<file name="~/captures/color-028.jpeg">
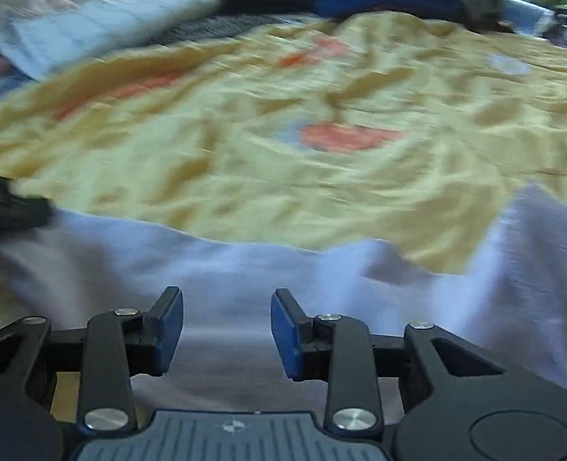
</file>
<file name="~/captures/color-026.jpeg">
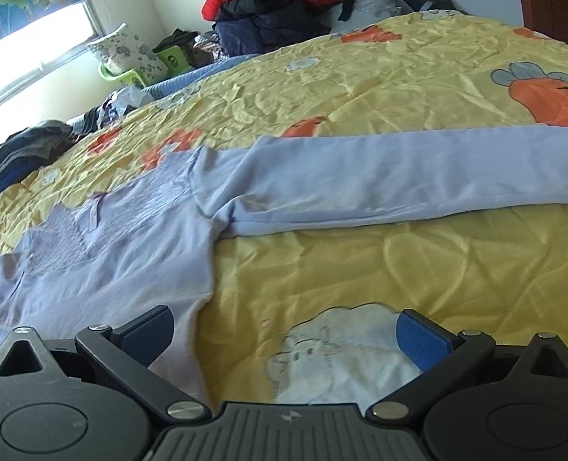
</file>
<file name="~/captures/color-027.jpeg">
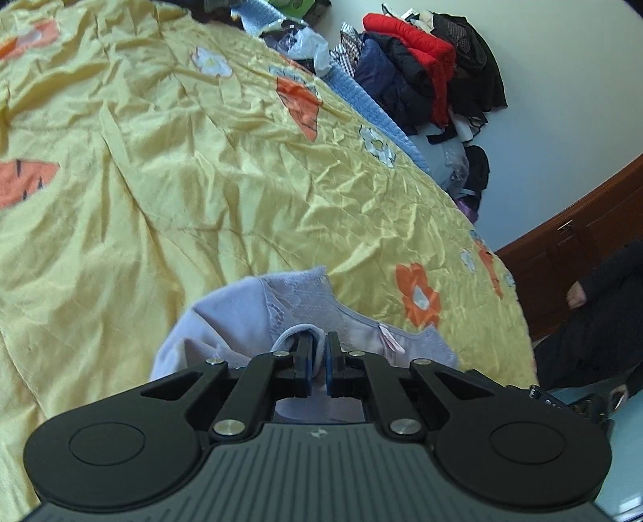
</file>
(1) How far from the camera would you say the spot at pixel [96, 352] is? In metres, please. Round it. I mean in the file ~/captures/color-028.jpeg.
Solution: 0.07 m
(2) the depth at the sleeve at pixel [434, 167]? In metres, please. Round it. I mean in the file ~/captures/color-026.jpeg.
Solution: 0.22 m
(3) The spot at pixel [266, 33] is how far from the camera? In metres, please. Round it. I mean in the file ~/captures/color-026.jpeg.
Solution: 1.35 m
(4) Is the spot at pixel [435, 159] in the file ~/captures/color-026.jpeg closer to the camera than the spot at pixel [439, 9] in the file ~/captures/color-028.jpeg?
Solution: yes
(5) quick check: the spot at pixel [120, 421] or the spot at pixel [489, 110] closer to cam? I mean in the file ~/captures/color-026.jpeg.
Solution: the spot at pixel [120, 421]
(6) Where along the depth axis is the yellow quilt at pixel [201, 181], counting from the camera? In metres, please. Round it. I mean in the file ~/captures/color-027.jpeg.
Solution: 0.20 m
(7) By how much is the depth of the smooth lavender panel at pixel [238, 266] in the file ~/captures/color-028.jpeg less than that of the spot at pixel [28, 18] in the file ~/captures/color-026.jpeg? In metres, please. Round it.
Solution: 1.31 m
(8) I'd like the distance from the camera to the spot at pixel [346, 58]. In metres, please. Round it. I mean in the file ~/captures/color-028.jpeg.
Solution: 0.43 m
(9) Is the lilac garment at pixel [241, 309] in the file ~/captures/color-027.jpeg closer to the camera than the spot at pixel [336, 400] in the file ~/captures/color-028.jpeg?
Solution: no
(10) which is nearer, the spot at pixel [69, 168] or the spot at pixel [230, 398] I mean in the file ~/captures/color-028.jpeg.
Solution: the spot at pixel [230, 398]
